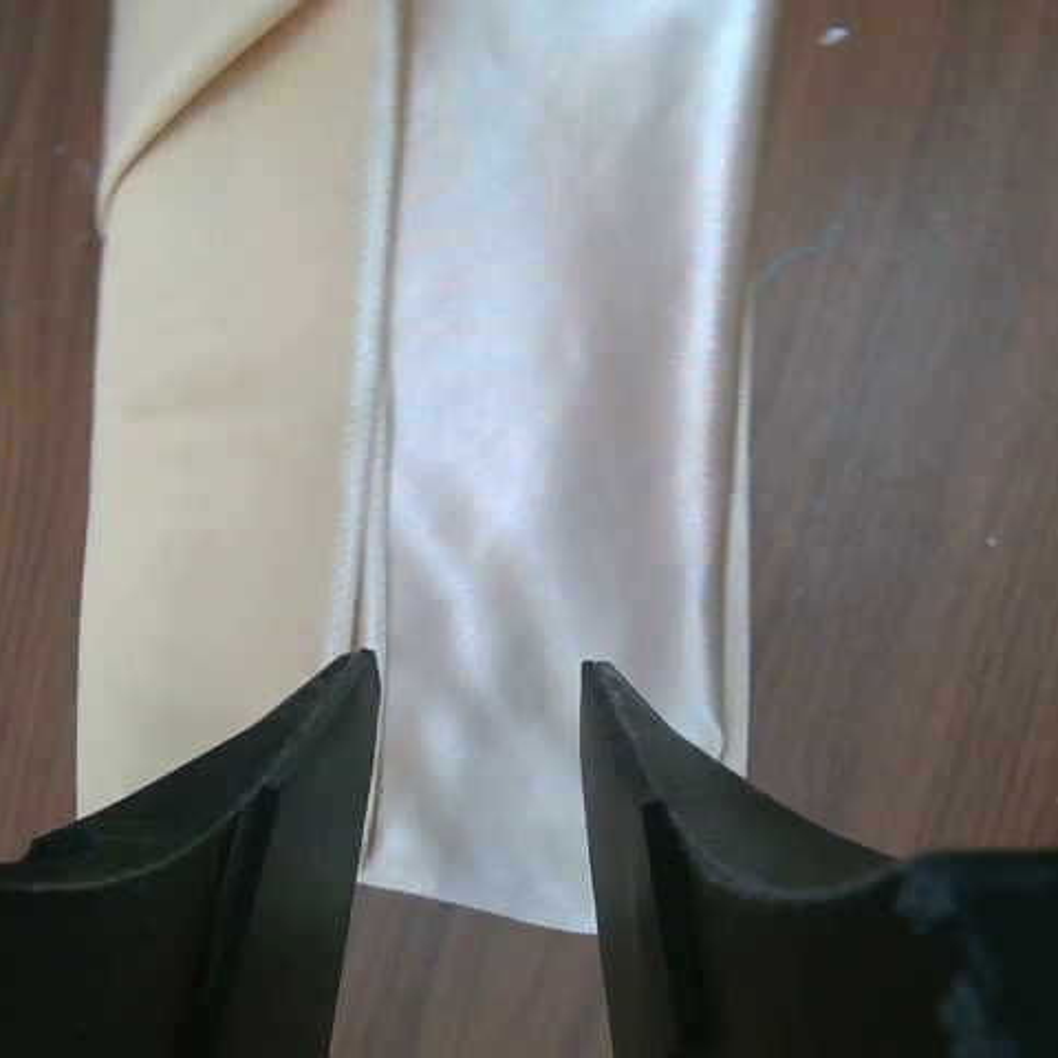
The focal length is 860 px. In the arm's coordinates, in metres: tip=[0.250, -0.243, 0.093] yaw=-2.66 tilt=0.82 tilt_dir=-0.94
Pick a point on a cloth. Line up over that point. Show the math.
Cloth: pixel (424, 369)
Going straight down, the gripper lands at: (536, 622)
Offset right in the image ≈ -0.029 m
Offset up in the image ≈ 0.066 m
Image right, in the arm's axes = (cos(yaw), sin(yaw)) = (cos(-2.66), sin(-2.66)) = (-0.886, -0.463)
Image up, in the arm's axes = (-sin(yaw), cos(yaw)) = (0.463, -0.886)
Move = offset right × image right + offset up × image up = -0.029 × (-0.886, -0.463) + 0.066 × (0.463, -0.886) = (0.056, -0.045) m
Goal = tip + move = (0.250, -0.243) + (0.056, -0.045) = (0.306, -0.288) m
Length of the move = √(0.056² + (-0.045)²) = 0.072 m
Lined up before the move (within 0.02 m)? 0.072 ≥ 0.02, so no
